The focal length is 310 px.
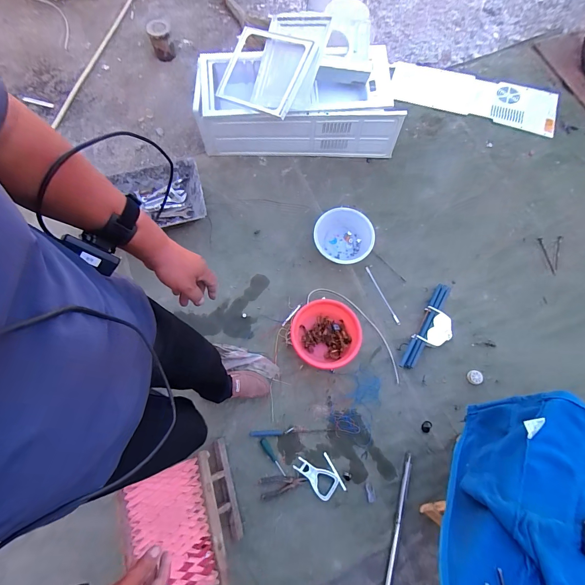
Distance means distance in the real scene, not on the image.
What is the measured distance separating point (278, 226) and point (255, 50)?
76.3 cm

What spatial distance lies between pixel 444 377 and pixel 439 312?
249mm

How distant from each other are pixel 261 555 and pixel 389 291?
106.2cm

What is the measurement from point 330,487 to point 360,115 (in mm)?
1460

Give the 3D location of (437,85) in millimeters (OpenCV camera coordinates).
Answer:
(705, -1010, 1580)

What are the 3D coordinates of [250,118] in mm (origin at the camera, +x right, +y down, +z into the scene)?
(-182, -745, 1354)

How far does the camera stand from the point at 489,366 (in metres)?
1.207

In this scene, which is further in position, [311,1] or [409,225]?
[311,1]

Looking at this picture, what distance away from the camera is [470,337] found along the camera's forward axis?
1.252 metres

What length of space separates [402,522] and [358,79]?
1.702m

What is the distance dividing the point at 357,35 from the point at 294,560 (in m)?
1.999

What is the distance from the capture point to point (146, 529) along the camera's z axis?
0.770 metres

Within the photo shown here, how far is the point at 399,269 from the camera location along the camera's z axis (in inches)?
53.83

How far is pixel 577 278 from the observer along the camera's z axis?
129.1 cm

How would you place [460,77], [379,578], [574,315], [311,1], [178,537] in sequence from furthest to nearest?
[311,1]
[460,77]
[574,315]
[379,578]
[178,537]

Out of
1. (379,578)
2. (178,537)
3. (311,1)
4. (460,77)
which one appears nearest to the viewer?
(178,537)

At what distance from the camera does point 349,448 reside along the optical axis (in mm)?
1112

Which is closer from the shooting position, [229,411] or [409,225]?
[229,411]

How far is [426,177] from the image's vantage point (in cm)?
145.0

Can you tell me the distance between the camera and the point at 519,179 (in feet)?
4.559

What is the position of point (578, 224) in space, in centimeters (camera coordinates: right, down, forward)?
(117.7, -27.9, 133.1)

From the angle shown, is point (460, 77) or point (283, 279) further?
point (460, 77)

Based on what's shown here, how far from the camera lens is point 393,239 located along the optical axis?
4.617 feet
